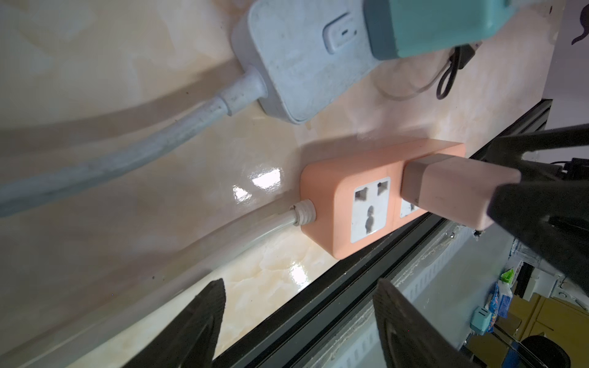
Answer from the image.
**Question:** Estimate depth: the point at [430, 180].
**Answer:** 0.119m

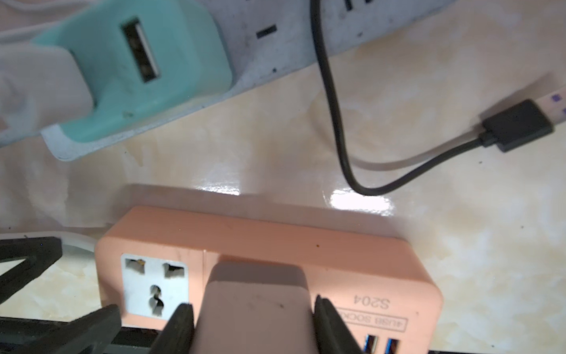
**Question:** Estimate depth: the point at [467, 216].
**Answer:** 0.148m

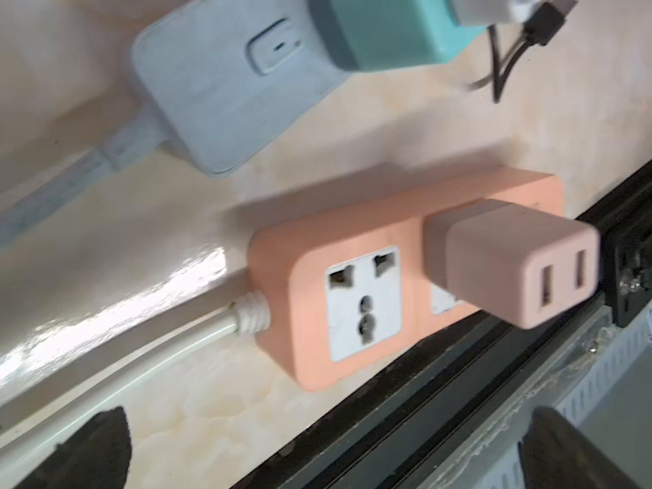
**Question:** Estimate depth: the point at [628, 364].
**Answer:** 0.367m

